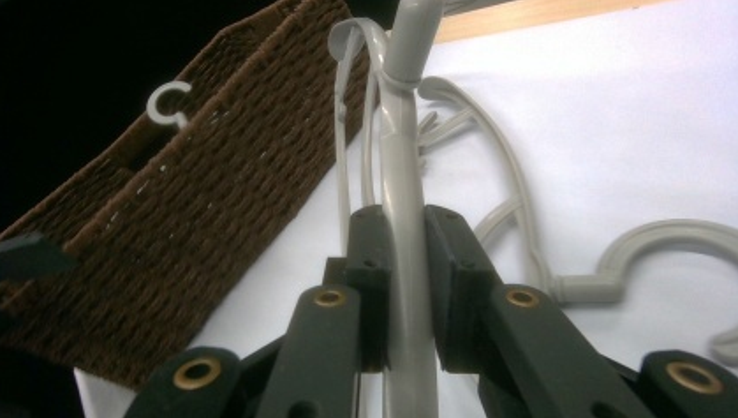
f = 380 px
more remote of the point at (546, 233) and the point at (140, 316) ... the point at (140, 316)
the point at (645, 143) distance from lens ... 8.6 in
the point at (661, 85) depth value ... 9.4 in
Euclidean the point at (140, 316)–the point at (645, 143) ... 14.4 in
